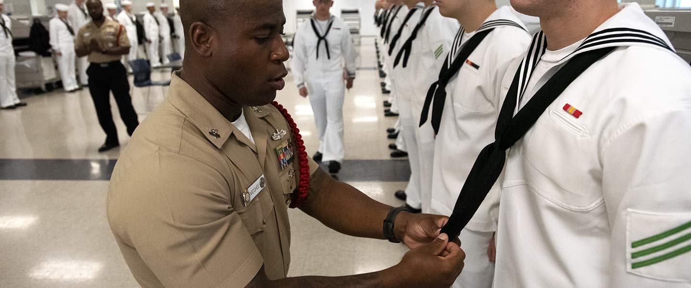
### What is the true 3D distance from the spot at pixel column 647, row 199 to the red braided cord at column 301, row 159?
1.02 m.

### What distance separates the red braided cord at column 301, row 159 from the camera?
2.03 m.

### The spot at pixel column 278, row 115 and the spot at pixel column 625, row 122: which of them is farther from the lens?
The spot at pixel column 278, row 115.

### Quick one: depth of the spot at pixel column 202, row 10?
1.63 m.

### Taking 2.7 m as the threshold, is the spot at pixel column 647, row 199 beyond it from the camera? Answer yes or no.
No.

